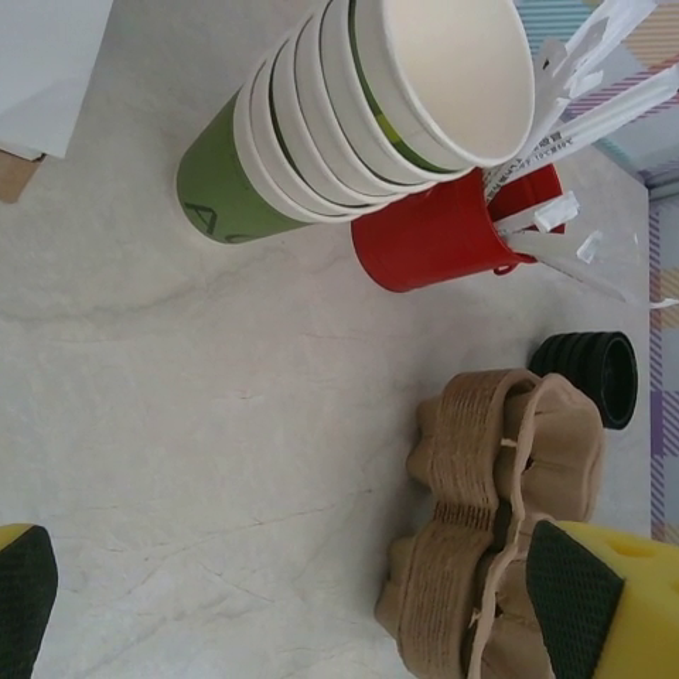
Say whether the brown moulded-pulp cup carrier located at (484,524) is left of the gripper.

Nope

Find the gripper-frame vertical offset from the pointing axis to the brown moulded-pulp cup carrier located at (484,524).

7.2 in down

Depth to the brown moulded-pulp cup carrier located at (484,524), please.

13.7 in

